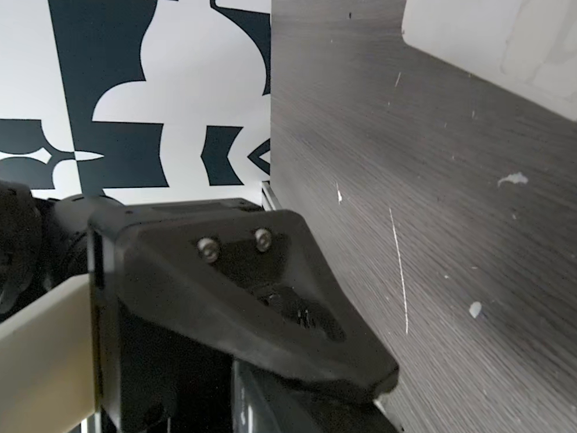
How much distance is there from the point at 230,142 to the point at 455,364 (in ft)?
1.881

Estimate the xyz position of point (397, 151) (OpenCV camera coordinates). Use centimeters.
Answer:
(7.0, -3.8, 24.3)

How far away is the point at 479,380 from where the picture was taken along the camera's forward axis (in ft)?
0.567

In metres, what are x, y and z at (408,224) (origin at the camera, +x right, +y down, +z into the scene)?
(0.075, 0.005, 0.234)

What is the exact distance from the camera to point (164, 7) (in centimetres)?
61.4

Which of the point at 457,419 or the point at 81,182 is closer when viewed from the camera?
the point at 457,419

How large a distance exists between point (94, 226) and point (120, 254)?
2.3cm

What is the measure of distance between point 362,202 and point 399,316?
90mm

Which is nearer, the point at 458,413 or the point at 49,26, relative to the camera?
the point at 458,413

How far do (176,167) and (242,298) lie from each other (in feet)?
2.031

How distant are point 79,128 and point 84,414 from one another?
580mm

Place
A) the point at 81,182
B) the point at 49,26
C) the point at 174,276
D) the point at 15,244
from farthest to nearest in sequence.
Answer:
the point at 81,182
the point at 49,26
the point at 15,244
the point at 174,276

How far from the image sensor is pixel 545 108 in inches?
5.27

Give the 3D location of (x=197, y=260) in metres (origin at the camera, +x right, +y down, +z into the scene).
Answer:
(-0.025, 0.012, 0.115)

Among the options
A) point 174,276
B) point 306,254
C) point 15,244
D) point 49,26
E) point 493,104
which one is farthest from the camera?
point 49,26

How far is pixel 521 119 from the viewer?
14.4cm

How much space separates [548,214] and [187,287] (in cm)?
12.6

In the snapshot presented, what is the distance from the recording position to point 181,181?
705mm

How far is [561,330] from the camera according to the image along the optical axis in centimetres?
12.7

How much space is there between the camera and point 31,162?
2.116ft

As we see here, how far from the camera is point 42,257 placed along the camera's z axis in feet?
0.615

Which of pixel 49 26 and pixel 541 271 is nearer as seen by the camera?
pixel 541 271

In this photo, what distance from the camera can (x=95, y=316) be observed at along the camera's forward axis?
0.143 meters
